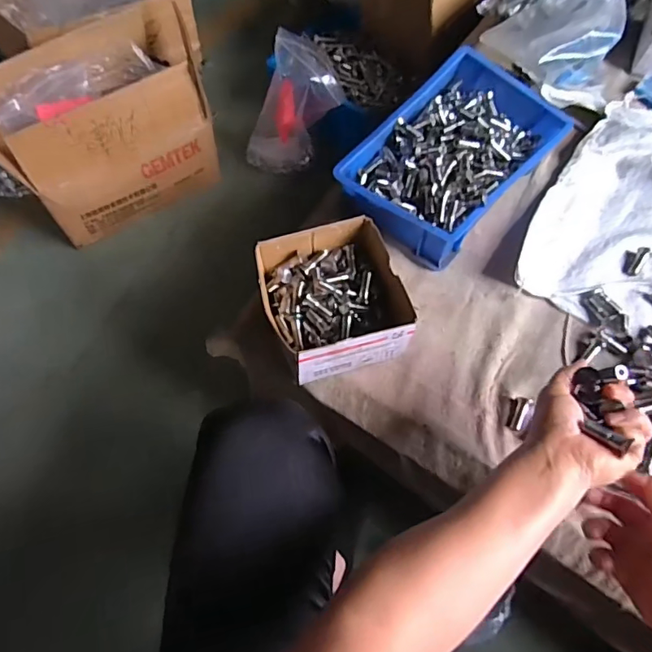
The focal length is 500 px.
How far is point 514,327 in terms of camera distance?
23.52 inches

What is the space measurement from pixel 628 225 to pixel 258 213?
723 mm

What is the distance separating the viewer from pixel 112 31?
0.991 m

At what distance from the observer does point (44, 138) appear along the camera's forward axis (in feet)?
2.706

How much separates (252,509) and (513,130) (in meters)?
0.555

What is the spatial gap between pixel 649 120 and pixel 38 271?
3.663 feet

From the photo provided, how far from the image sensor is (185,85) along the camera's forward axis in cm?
91.2

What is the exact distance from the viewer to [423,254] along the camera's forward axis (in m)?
0.626

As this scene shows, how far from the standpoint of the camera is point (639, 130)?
694mm

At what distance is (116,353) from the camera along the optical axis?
990 millimetres

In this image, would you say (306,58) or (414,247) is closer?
(414,247)

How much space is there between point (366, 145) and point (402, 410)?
331mm

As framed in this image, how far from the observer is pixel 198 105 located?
0.947 meters

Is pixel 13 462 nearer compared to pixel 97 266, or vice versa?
pixel 13 462

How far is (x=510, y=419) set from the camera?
54.1cm

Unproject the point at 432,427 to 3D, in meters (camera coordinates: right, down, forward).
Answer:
(0.113, 0.111, 0.540)

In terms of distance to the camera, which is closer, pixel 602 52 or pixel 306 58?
pixel 602 52

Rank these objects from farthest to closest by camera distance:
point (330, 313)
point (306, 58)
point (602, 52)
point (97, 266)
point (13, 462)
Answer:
point (97, 266)
point (306, 58)
point (13, 462)
point (602, 52)
point (330, 313)

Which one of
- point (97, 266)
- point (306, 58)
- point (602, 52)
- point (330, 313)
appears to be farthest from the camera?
point (97, 266)

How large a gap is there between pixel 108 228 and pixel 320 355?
2.361 feet

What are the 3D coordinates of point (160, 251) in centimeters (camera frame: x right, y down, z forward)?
(-35.7, -15.7, 105.5)

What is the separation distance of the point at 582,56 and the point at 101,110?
0.761 meters

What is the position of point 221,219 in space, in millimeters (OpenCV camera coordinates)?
(-234, -234, 1095)
